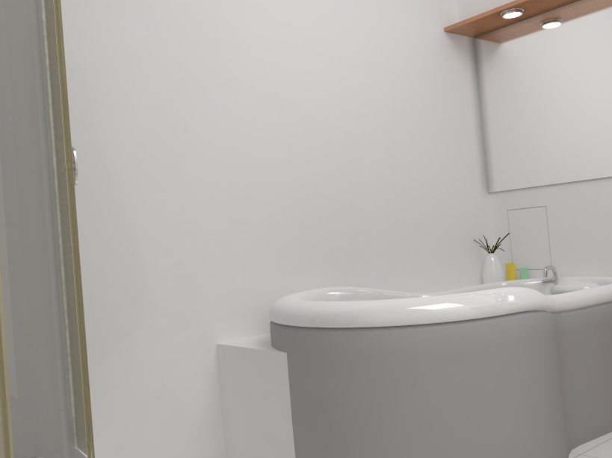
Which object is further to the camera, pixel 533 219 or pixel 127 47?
pixel 533 219

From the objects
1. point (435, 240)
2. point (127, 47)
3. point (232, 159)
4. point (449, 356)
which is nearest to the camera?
point (449, 356)

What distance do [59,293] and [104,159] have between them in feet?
1.90

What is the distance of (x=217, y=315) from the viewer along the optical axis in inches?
102

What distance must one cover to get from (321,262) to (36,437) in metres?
1.34

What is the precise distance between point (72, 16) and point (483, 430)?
192 cm

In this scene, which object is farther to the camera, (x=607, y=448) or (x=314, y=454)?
(x=607, y=448)

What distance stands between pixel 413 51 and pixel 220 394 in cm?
199

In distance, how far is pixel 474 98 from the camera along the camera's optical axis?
3.71 m

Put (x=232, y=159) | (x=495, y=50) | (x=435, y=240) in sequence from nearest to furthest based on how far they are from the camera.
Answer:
(x=232, y=159) → (x=435, y=240) → (x=495, y=50)

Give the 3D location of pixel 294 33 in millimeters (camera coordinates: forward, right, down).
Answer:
(2921, -53, -864)

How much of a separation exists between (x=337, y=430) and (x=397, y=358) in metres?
0.31

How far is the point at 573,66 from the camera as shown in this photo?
3304 millimetres

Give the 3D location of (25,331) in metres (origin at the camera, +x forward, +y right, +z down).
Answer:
(2.12, -0.90, 0.33)

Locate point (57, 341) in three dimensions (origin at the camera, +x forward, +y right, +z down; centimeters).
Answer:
(195, -73, 33)

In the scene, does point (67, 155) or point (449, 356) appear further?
point (449, 356)

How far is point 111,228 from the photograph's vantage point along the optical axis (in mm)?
2338

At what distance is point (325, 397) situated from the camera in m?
2.08

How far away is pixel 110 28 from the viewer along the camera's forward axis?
2382 millimetres

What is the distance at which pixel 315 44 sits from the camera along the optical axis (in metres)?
3.00

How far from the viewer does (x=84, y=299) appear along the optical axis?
2.26 m

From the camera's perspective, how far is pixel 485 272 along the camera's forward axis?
3.56 meters

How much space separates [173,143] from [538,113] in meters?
1.99
